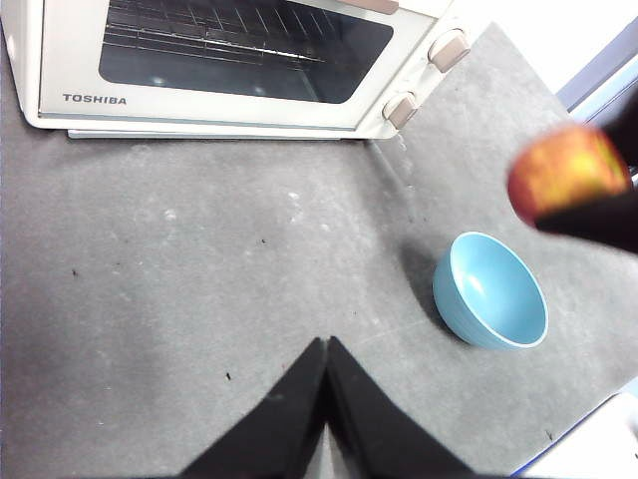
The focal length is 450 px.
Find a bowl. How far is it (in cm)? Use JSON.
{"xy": [490, 291], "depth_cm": 48.9}
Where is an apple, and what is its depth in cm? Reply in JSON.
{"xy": [570, 180], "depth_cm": 20.6}
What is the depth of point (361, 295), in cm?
42.0
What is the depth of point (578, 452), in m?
0.449
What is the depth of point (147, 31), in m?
0.426
